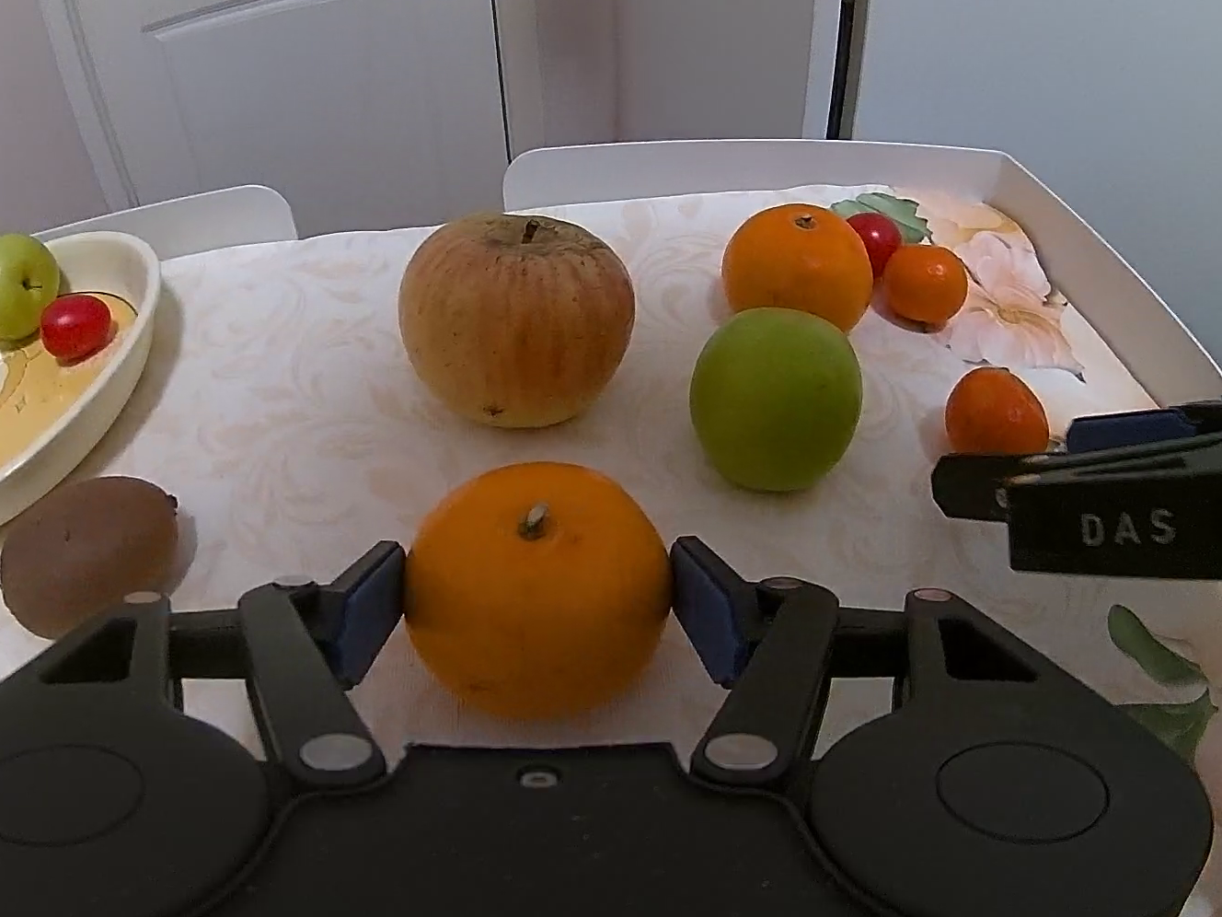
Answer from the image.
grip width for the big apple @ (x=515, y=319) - 7 centimeters
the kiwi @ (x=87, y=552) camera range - 16 centimeters
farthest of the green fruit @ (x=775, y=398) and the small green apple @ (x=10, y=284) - The small green apple
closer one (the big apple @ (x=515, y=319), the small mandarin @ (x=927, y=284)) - The big apple
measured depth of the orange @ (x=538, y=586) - 13 centimeters
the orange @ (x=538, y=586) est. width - 5 centimeters
